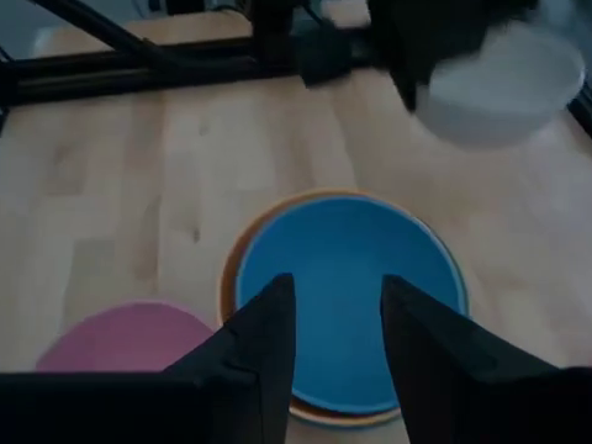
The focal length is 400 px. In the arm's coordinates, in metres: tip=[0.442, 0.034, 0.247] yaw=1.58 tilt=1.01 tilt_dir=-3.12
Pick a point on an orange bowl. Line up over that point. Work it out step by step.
Orange bowl: at (305, 411)
Spot straight below the gripper: (319, 417)
Error right in the image ≈ -0.008 m
Error up in the image ≈ 0.003 m
Image right, in the arm's axes = (cos(yaw), sin(yaw)) = (cos(1.58), sin(1.58)) = (-0.009, 1.000)
Image up, in the arm's axes = (-sin(yaw), cos(yaw)) = (-1.000, -0.009)
Move = error right × image right + error up × image up = -0.008 × (-0.009, 1.000) + 0.003 × (-1.000, -0.009) = (-0.003, -0.008) m
Target = tip + move = (0.442, 0.034) + (-0.003, -0.008) = (0.439, 0.026) m
Length of the move = √((-0.003)² + (-0.008)²) = 0.009 m
Already lined up (within 0.02 m)? 0.009 < 0.02, so yes
